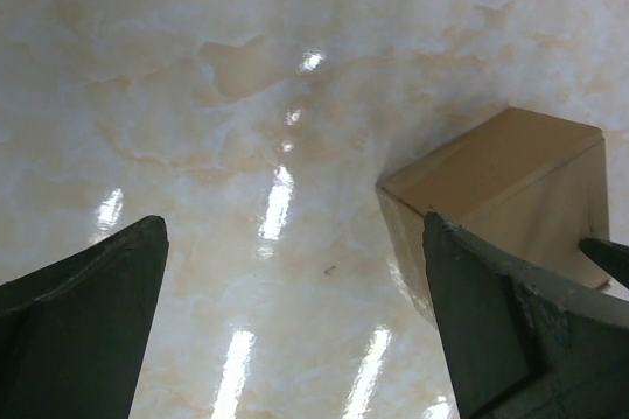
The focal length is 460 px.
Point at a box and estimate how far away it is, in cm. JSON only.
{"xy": [523, 181], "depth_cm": 22.0}
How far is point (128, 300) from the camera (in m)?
0.116
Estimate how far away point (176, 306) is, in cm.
24.8
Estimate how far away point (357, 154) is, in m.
0.254
